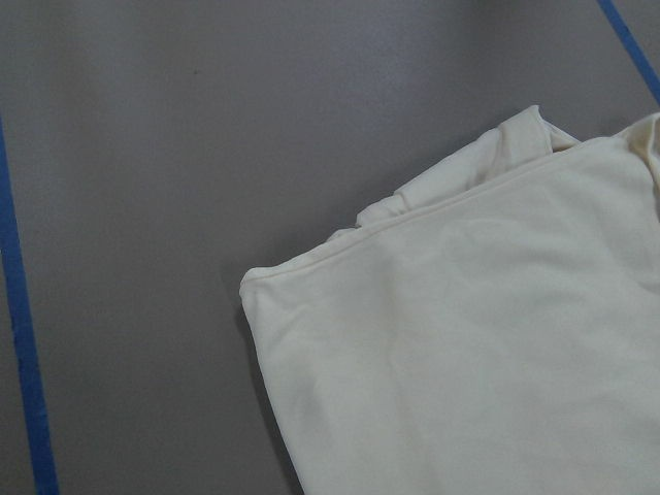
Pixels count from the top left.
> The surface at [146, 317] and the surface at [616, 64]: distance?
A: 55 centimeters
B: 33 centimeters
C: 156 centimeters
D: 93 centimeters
B: 33 centimeters
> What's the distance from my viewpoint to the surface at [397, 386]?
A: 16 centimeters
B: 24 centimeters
B: 24 centimeters
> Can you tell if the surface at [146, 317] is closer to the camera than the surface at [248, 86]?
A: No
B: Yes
B: Yes
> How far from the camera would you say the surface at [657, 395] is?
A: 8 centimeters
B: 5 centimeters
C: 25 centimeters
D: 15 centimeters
C: 25 centimeters
